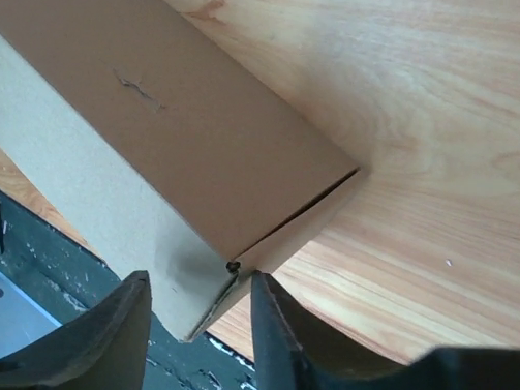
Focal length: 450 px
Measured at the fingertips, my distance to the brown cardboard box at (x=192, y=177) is 3.6 centimeters.
